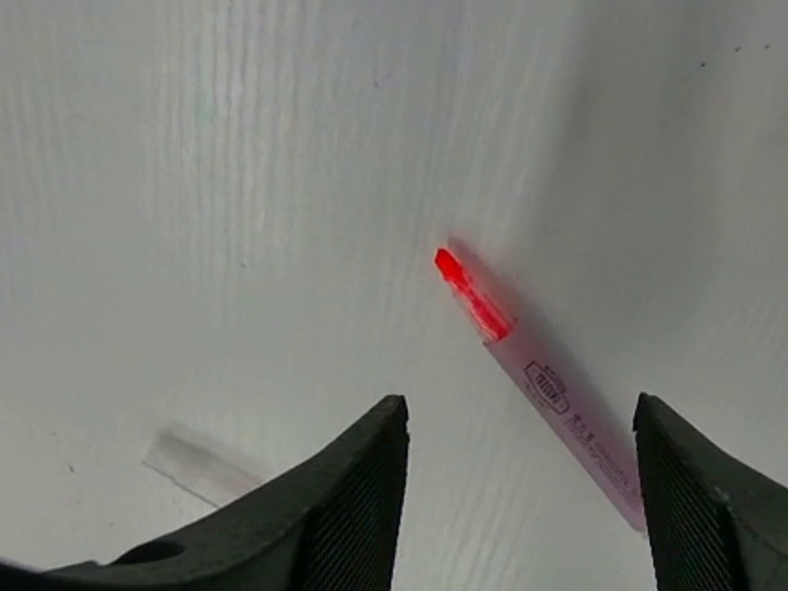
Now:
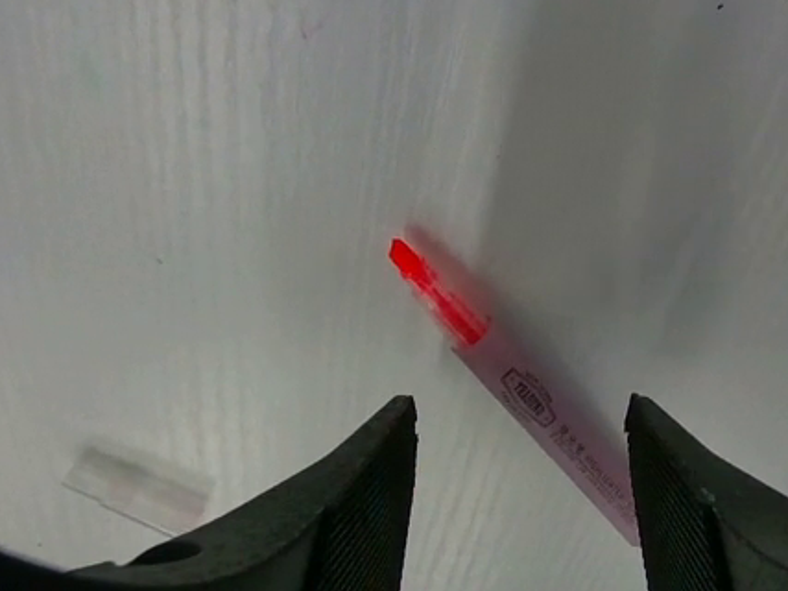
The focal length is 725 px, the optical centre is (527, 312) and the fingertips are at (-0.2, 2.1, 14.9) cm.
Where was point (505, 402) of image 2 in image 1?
[527, 391]
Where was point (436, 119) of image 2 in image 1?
[477, 150]
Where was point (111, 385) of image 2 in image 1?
[191, 374]
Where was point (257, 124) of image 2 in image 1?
[333, 153]
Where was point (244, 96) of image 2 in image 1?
[325, 131]
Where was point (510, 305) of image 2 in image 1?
[532, 306]
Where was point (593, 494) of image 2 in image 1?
[601, 479]
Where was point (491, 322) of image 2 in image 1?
[516, 320]
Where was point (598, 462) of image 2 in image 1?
[606, 449]
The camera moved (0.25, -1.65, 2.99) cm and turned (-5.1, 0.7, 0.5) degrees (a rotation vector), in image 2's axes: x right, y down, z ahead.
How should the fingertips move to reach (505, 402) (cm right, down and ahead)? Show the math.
Same point in image 1: (527, 391)
Lens distortion: small
Corrected for the turn = (527, 391) rotated by (5.1, -0.7, -0.5) degrees = (519, 326)
Parallax in y = 326 − 402 = -76 px
Pixels from centre = 326 − 312 = 14 px
Depth = (focal length × move down − pixels from centre × move ahead) / parallax = (725 × (-1.65) − 14 × 2.99) / (-76) = (-1196.25 − 41.86) / (-76) = -1238.11 / (-76) = 16.3 cm
Right of the camera = (x − centre x) × depth / focal length = (505 − 527) × 16.3 / 725 = -0.5 cm
Down from the camera = (y − centre y) × depth / focal length = (402 − 312) × 16.3 / 725 = 2.0 cm
Offset = (right, down, depth) − fingertips = (-0.5, 2.0, 16.3) − (-0.2, 2.1, 14.9) = (-0.3, -0.1, 1.4) cm
Would the fingertips close on that exact spot? maybe
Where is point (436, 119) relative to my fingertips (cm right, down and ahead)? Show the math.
Same point in image 1: (477, 150)
Lens distortion: small
Corrected for the turn = (477, 150) rotated by (5.1, -0.7, -0.5) degrees = (465, 81)
Parallax in y = 81 − 119 = -38 px
Pixels from centre = 81 − 312 = -231 px
Depth = (focal length × move down − pixels from centre × move ahead) / parallax = (725 × (-1.65) − (-231) × 2.99) / (-38) = (-1196.25 − (-690.69)) / (-38) = -505.56 / (-38) = 13.3 cm
Right of the camera = (x − centre x) × depth / focal length = (436 − 527) × 13.3 / 725 = -1.7 cm
Down from the camera = (y − centre y) × depth / focal length = (119 − 312) × 13.3 / 725 = -3.5 cm
Offset = (right, down, depth) − fingertips = (-1.7, -3.5, 13.3) − (-0.2, 2.1, 14.9) = (-1.5, -5.6, -1.6) cm
Would the fingertips close on that exact spot? no
